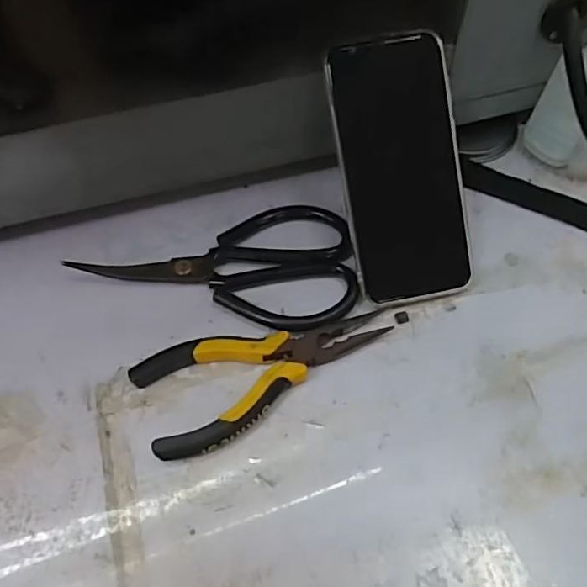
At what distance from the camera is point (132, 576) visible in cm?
28.0

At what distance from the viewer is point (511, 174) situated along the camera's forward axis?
415mm

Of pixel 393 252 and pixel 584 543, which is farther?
pixel 393 252

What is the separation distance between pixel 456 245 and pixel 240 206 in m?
0.162

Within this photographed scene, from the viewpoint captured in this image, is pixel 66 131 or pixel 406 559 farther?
pixel 66 131

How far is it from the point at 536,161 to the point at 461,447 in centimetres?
24.5

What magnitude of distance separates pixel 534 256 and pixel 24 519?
1.170ft

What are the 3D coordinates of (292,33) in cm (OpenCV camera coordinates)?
(0.0, -16.2, 34.8)

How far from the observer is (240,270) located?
14.80 inches

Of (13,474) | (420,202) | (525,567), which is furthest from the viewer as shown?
(420,202)

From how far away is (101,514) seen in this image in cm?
29.7

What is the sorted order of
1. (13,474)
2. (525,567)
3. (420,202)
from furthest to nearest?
(420,202), (13,474), (525,567)

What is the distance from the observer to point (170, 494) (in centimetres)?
30.1

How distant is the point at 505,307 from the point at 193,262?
0.212m

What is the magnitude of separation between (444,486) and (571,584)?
7.8 cm

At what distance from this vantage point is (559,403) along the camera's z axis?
0.311 m

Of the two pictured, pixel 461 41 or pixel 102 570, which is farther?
pixel 461 41

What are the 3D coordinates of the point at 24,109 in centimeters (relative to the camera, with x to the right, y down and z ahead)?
(-15.3, -10.5, 32.7)

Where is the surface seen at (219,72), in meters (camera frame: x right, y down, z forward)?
(-0.045, -0.137, 0.349)

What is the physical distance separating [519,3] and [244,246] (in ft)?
0.775

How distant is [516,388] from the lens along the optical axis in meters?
0.321

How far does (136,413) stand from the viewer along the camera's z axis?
1.079ft

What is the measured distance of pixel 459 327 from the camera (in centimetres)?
34.6
